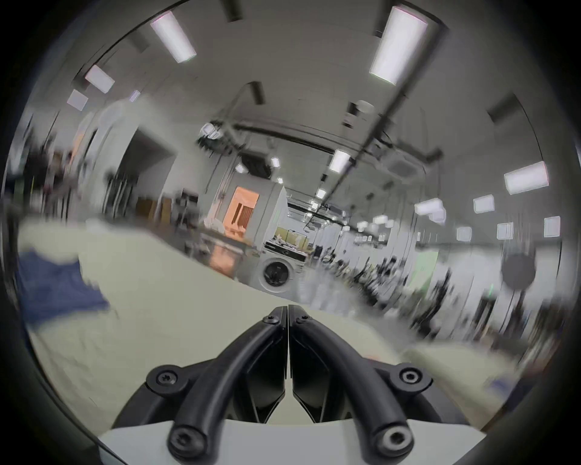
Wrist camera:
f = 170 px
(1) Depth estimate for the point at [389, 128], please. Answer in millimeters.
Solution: 4248 mm
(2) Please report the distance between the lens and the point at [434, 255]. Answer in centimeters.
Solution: 407.4 cm
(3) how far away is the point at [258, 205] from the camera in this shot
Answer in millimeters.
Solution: 7322 mm
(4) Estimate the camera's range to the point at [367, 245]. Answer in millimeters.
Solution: 8732 mm
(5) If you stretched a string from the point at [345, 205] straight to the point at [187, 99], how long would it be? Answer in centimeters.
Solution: 975.9 cm
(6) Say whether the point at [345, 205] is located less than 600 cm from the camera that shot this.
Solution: no
